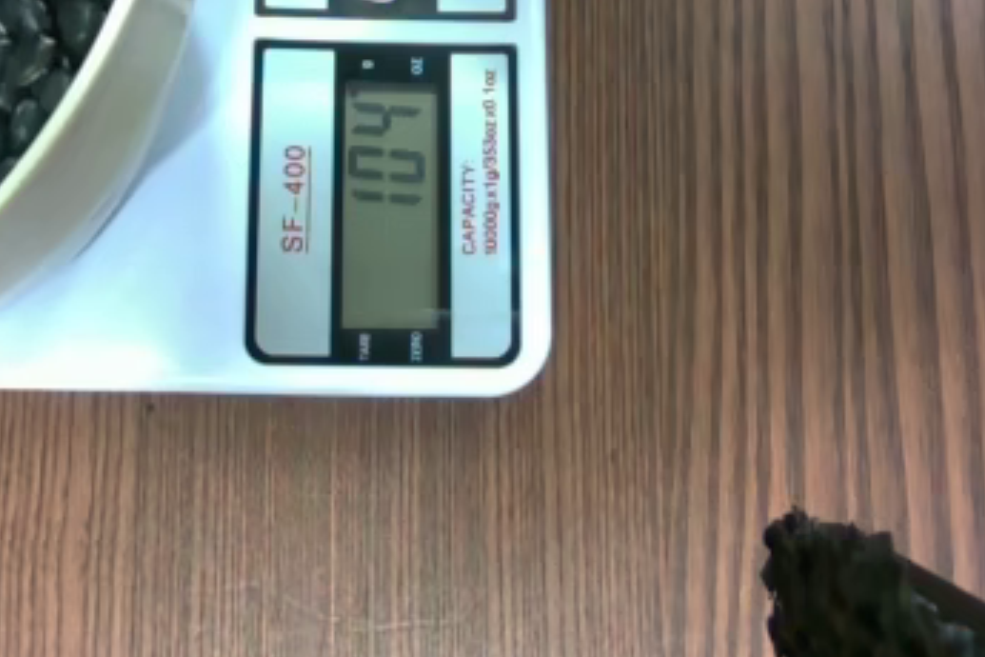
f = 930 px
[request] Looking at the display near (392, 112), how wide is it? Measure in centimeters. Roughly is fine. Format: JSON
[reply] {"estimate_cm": 2}
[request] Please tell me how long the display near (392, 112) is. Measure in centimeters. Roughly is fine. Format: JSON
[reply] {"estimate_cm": 5}
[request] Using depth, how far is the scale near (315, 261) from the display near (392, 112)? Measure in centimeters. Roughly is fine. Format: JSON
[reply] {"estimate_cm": 4}
